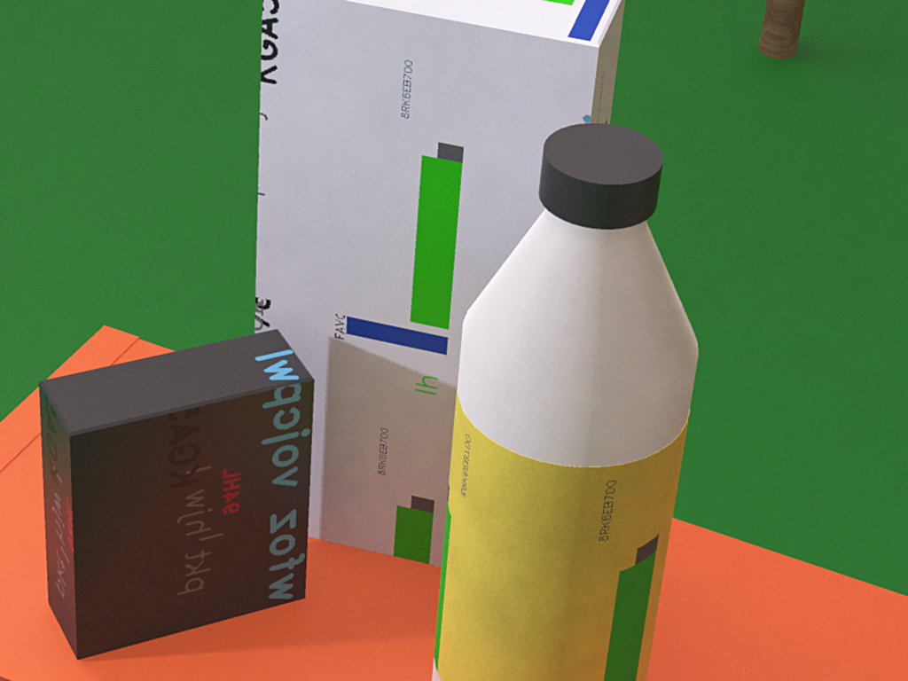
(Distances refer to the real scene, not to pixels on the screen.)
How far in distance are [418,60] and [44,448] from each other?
6.11 inches

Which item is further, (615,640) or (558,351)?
(615,640)

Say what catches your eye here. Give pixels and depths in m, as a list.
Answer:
- box (176, 490): 0.655 m

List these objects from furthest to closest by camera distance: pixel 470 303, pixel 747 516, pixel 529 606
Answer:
1. pixel 747 516
2. pixel 470 303
3. pixel 529 606

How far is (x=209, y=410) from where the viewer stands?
0.644 metres

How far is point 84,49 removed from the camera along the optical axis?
1.630 metres

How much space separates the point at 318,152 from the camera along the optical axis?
0.647 meters

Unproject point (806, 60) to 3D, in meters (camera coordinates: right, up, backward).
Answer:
(0.261, 0.207, -1.693)

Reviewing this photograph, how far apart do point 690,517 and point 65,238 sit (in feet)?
1.456

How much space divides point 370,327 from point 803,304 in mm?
788

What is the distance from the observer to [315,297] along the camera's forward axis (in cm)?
67.5

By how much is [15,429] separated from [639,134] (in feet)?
0.914

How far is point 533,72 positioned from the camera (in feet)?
2.017

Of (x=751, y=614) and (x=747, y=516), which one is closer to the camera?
(x=751, y=614)

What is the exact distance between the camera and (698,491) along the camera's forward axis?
1.265m

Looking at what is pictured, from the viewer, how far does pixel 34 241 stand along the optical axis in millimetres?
1423

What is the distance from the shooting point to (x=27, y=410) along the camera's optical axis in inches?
30.38

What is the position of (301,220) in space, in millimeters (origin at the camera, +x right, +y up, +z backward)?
(-44, 35, -661)
